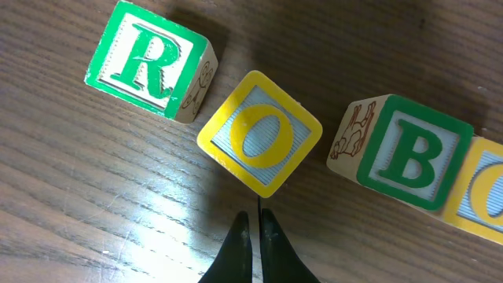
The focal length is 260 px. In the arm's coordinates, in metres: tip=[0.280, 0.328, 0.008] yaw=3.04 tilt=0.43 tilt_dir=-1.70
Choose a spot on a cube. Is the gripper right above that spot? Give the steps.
Cube: at (401, 145)
Going straight down, the gripper lands at: (248, 220)
Gap right in the picture ≈ 0.048 m
Gap up in the picture ≈ 0.033 m
Picture right, in the arm's axes = (cos(yaw), sin(yaw)) = (cos(3.04), sin(3.04)) = (-0.995, 0.101)
Picture up, in the arm's axes = (-sin(yaw), cos(yaw)) = (-0.101, -0.995)
Move = gap right × picture right + gap up × picture up = 0.048 × (-0.995, 0.101) + 0.033 × (-0.101, -0.995) = (-0.051, -0.028) m
Goal = tip + move = (0.280, 0.328) + (-0.051, -0.028) = (0.229, 0.300) m
Distance to move = √((-0.051)² + (-0.028)²) = 0.058 m
Lined up (within 0.02 m)? 0.058 ≥ 0.02, so no
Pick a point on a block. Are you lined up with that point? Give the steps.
Block: at (259, 136)
Going straight down, the gripper lands at: (248, 220)
Gap right in the picture ≈ 0.003 m
Gap up in the picture ≈ 0.036 m
Picture right, in the arm's axes = (cos(yaw), sin(yaw)) = (cos(3.04), sin(3.04)) = (-0.995, 0.101)
Picture up, in the arm's axes = (-sin(yaw), cos(yaw)) = (-0.101, -0.995)
Move = gap right × picture right + gap up × picture up = 0.003 × (-0.995, 0.101) + 0.036 × (-0.101, -0.995) = (-0.007, -0.036) m
Goal = tip + move = (0.280, 0.328) + (-0.007, -0.036) = (0.273, 0.292) m
Distance to move = √((-0.007)² + (-0.036)²) = 0.037 m
Lined up (within 0.02 m)? 0.037 ≥ 0.02, so no
